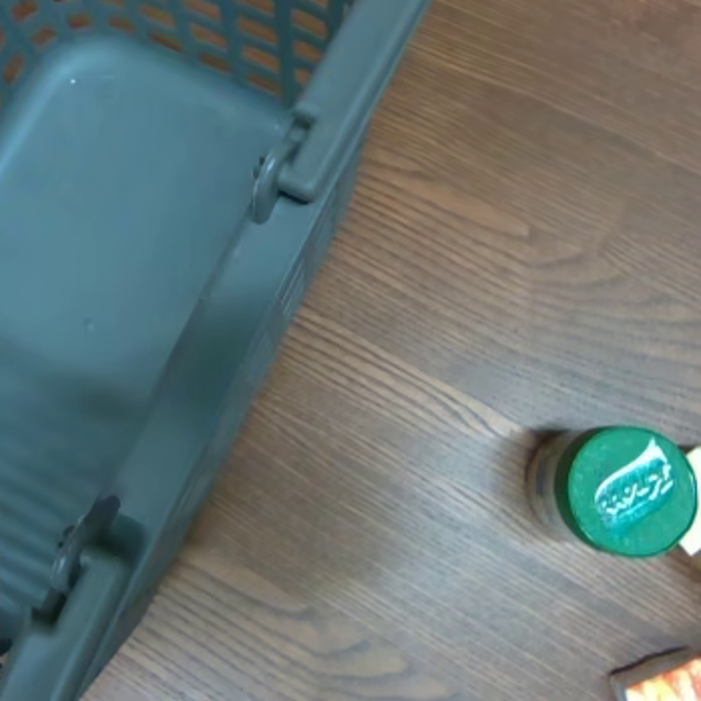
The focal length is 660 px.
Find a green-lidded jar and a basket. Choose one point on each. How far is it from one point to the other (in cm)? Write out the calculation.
Green-lidded jar: pixel (609, 473), depth: about 32.6 cm
Basket: pixel (29, 165), depth: about 44.2 cm
Gap in the image plane: about 39.3 cm
Depth gap = 44.2 - 32.6 = 11.6 cm
Total distance = sqrt(gap in the image plane^2 + depth gap^2) = sqrt(39.3^2 + 11.6^2) = 41.0 cm
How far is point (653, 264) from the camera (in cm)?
43.3
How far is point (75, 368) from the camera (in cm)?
41.7
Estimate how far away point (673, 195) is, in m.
0.441
